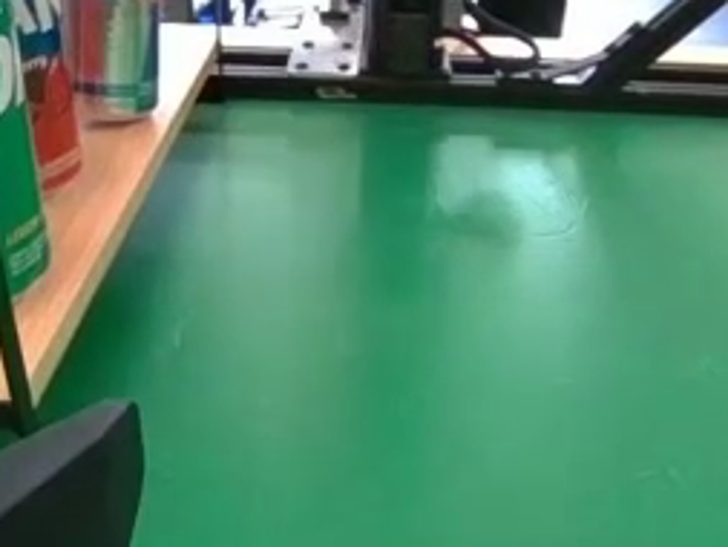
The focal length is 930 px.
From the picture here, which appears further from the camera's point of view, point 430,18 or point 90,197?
point 430,18

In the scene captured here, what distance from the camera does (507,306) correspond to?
0.434m

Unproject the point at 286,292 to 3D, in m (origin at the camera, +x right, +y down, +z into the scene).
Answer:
(-0.036, 0.009, 0.439)

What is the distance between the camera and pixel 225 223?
19.60 inches

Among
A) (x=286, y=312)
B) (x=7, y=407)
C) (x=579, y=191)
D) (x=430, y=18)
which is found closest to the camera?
(x=7, y=407)

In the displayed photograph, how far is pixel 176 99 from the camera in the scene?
527mm

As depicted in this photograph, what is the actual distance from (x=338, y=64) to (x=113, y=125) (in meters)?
0.221

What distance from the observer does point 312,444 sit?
34.9 cm

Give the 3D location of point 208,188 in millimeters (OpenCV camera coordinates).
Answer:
(-88, -48, 532)

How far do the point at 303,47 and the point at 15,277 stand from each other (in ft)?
1.396

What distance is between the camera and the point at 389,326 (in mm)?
417

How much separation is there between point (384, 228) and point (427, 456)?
0.177 m

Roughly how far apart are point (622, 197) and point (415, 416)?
0.238m

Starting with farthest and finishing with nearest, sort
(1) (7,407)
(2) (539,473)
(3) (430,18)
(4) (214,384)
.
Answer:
1. (3) (430,18)
2. (4) (214,384)
3. (2) (539,473)
4. (1) (7,407)

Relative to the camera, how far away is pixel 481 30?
0.696 meters

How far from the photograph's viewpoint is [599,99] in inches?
25.54

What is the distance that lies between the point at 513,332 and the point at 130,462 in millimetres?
324

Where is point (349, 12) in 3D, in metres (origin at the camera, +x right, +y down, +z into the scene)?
(-0.011, -0.210, 0.754)

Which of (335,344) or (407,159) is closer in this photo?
(335,344)

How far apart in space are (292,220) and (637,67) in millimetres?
290

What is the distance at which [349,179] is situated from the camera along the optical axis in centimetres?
54.7

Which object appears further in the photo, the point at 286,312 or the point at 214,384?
the point at 286,312

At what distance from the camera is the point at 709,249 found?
0.485 meters
